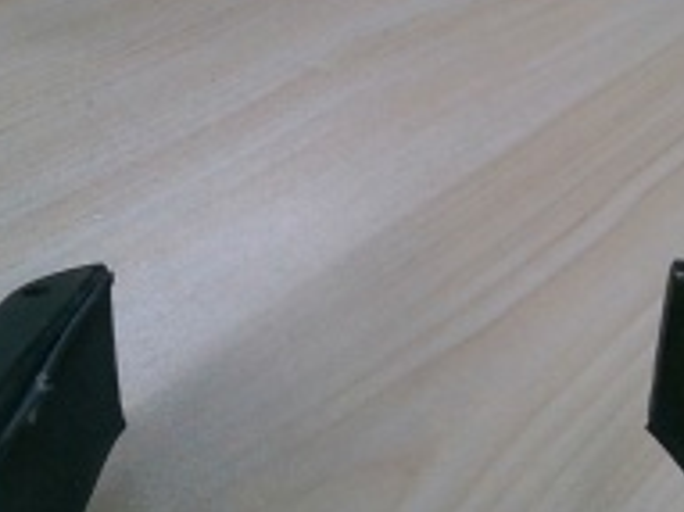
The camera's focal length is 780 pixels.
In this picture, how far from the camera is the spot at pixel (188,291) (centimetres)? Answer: 14.1
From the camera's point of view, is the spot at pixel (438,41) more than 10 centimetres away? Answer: Yep.
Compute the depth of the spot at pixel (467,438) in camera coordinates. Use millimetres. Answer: 144
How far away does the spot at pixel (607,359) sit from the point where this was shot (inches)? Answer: 6.3
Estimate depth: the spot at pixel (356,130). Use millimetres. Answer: 167
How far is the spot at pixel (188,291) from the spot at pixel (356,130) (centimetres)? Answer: 5.2
